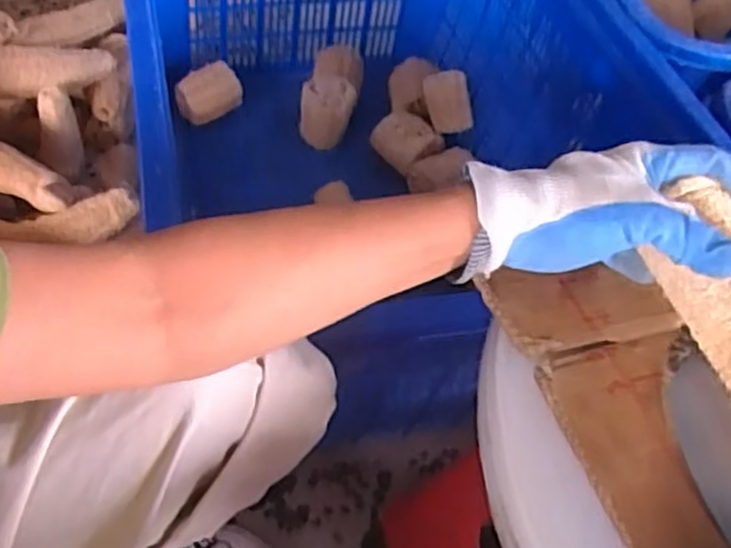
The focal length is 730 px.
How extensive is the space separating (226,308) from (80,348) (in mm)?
78

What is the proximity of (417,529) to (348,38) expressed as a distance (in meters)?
0.877

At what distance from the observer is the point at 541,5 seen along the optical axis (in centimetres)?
103.5

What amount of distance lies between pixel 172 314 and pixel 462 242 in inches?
6.53

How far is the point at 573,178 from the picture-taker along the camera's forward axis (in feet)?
1.403

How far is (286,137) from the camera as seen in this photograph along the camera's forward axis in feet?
4.022

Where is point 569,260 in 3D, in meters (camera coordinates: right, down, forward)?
(0.114, -0.010, 0.439)

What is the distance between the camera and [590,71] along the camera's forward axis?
0.915m

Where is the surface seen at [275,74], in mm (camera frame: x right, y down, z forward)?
(-173, -379, 1354)

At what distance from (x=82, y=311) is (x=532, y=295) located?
11.11 inches

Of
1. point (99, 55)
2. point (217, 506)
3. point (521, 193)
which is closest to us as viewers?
point (521, 193)

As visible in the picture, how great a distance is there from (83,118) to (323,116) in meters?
0.396

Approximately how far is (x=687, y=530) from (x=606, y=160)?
0.194 metres

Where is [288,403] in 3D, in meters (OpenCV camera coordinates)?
(-0.047, 0.076, 0.445)

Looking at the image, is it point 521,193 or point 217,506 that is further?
point 217,506

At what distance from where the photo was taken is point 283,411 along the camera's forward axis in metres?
0.443

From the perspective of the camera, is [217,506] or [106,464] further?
[217,506]

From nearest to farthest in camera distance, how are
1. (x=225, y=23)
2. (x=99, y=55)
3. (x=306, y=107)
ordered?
(x=99, y=55) < (x=306, y=107) < (x=225, y=23)

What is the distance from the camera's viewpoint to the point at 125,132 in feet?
3.592

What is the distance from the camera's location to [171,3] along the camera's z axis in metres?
1.151

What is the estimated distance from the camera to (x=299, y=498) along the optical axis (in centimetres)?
89.5

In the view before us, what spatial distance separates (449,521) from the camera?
76.8 centimetres

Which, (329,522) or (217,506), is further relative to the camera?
(329,522)
